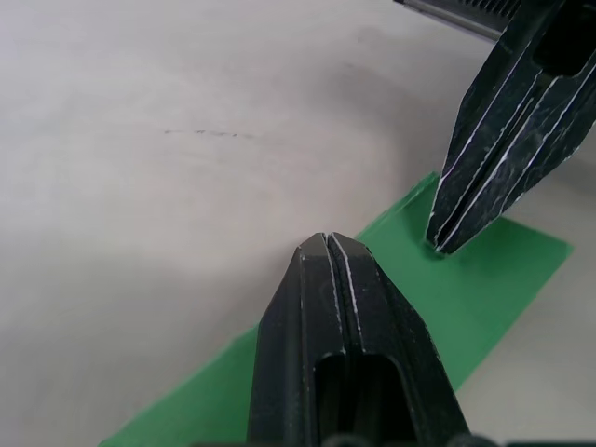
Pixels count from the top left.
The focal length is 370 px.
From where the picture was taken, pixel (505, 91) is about 0.10 m away.
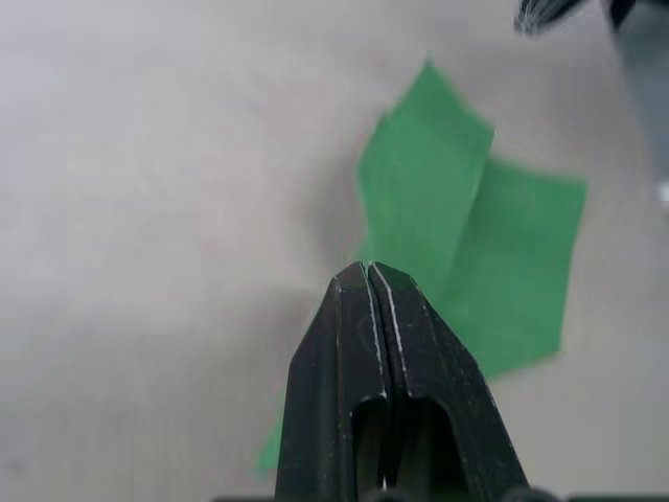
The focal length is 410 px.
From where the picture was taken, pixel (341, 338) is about 0.07 m away.
